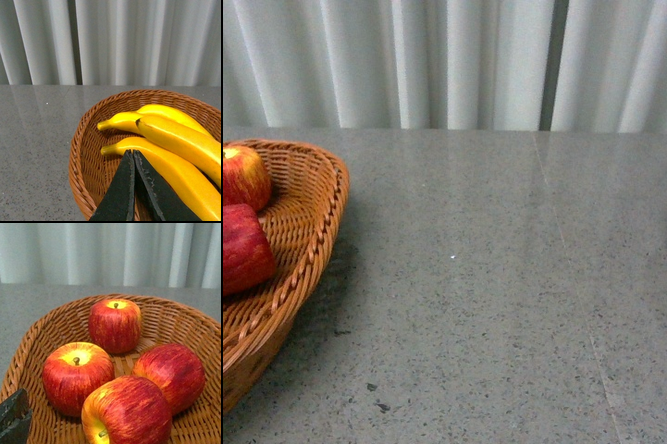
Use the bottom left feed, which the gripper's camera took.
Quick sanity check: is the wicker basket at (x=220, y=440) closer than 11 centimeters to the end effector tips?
no

